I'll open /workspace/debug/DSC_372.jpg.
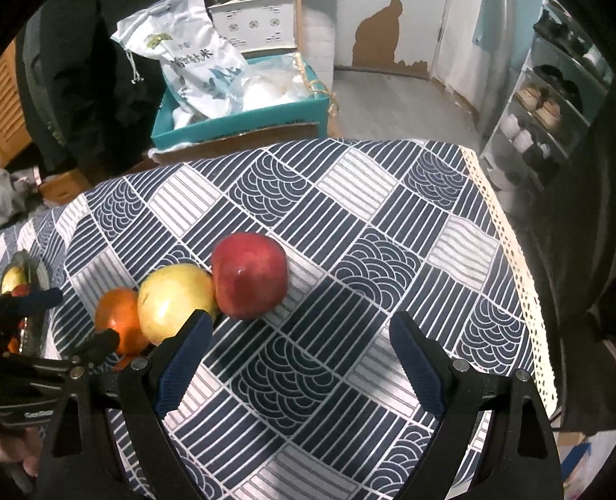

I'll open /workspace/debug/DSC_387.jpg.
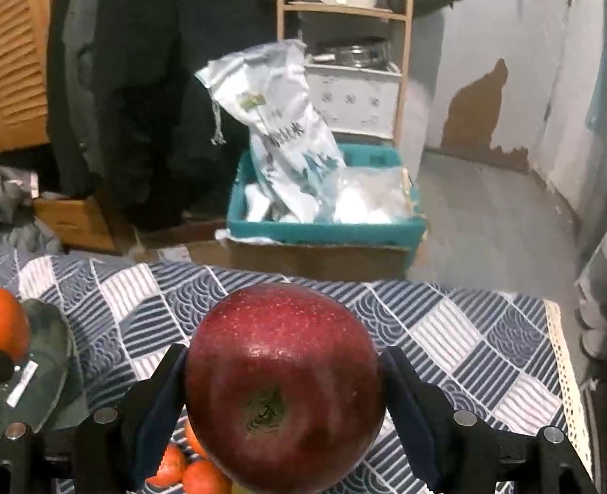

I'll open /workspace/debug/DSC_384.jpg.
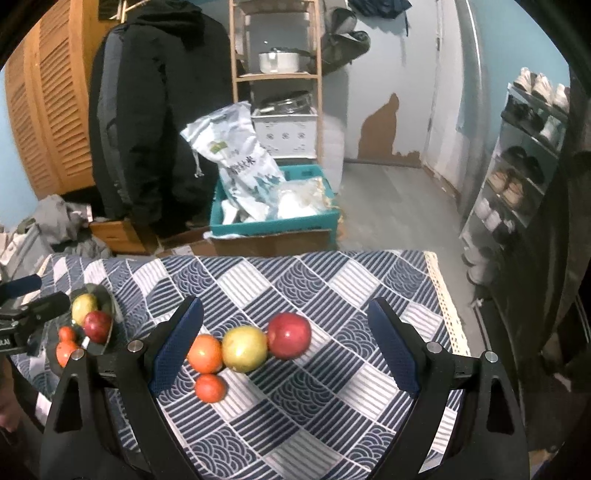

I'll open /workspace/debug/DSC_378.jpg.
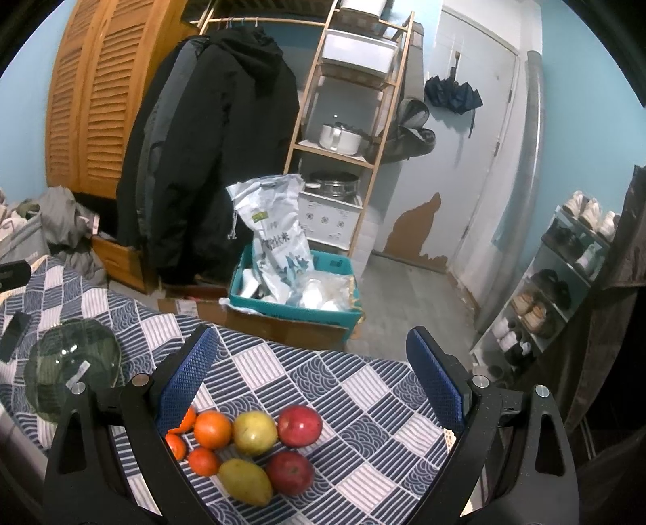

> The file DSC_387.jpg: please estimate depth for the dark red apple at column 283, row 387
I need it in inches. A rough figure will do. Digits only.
3
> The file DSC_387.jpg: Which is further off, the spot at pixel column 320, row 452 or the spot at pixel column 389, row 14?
spot at pixel column 389, row 14
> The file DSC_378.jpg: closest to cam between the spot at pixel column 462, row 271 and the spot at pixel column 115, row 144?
spot at pixel column 115, row 144
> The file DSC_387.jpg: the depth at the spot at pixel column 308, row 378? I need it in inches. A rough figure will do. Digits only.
3
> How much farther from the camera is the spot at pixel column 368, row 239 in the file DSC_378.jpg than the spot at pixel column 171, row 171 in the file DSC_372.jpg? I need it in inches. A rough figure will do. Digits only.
38
